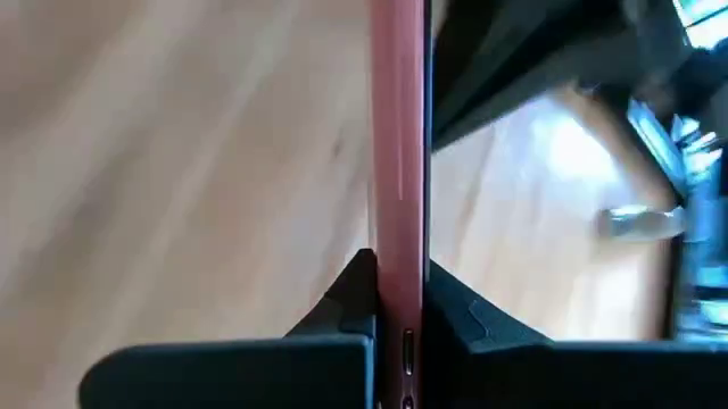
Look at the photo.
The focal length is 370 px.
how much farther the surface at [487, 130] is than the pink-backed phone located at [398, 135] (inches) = 9.1
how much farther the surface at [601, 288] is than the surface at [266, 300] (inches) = 7.0
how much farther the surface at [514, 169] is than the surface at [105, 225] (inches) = 6.0
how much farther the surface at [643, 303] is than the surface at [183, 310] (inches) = 9.7
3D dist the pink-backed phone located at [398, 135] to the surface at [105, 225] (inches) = 6.1
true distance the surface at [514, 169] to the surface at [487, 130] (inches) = 1.7
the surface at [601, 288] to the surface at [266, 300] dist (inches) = 13.6
